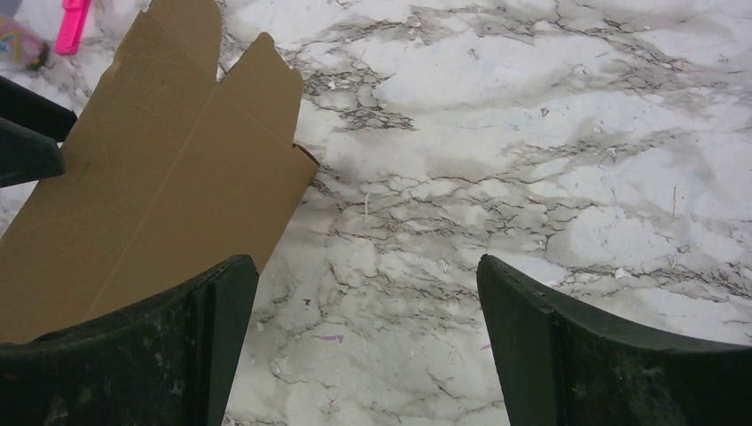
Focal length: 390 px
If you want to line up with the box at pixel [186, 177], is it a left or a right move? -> For the box at pixel [186, 177], it's left.
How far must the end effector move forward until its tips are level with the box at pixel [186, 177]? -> 65 millimetres.
